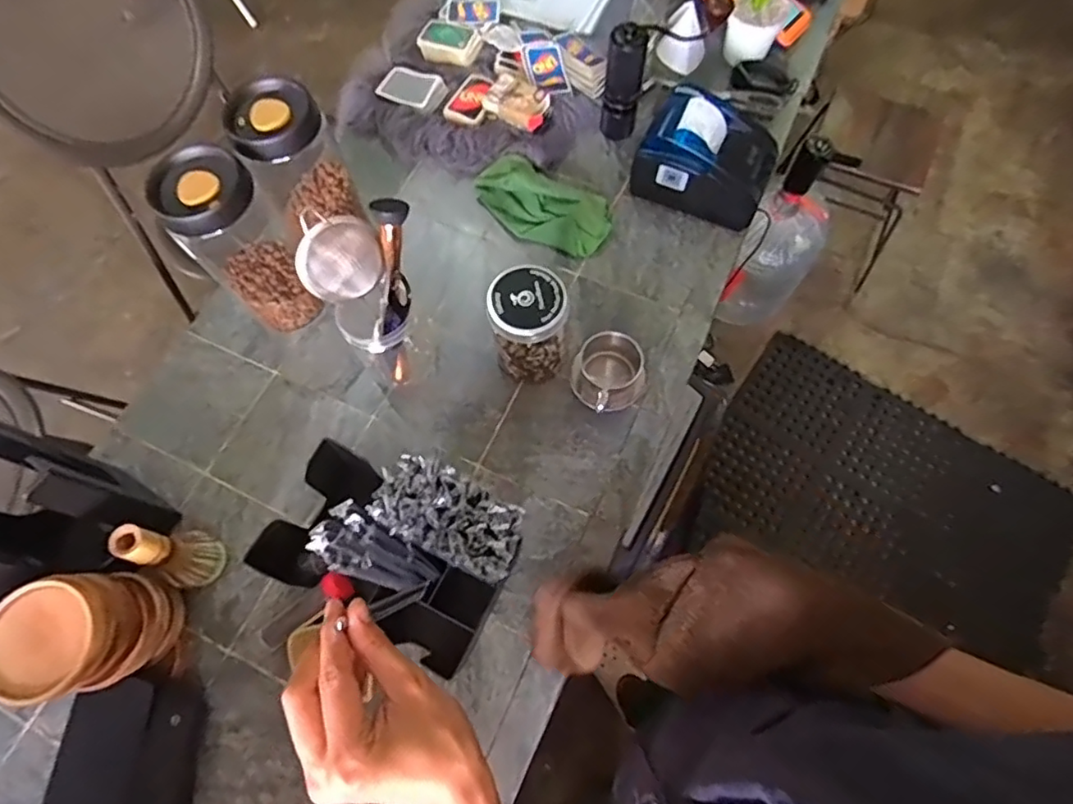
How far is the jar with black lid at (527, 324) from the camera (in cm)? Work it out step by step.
Endpoints: (527, 264), (527, 382)
Physical span ~ 13.9 cm
Span in the image = 382 - 264 = 118 px
Focal length ~ 570 px
Depth = focal length * physical span / span in the image = 570 * 13.9 / 118 = 67.1 cm
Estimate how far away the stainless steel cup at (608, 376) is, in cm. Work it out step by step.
Endpoints: (608, 330), (608, 412)
Physical span ~ 10.0 cm
Span in the image = 412 - 330 = 82 px
Depth = focal length * physical span / span in the image = 570 * 10.0 / 82 = 69.5 cm
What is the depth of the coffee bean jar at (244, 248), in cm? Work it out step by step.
Endpoints: (172, 152), (301, 329)
Physical span ~ 25.7 cm
Span in the image = sqrt((301 - 172)**2 + (329 - 152)**2) = 219 px
Depth = focal length * physical span / span in the image = 570 * 25.7 / 219 = 66.9 cm
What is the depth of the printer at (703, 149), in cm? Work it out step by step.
Endpoints: (645, 132), (767, 184)
Physical span ~ 17.9 cm
Span in the image = sqrt((767 - 645)**2 + (184 - 132)**2) = 133 px
Depth = focal length * physical span / span in the image = 570 * 17.9 / 133 = 76.7 cm
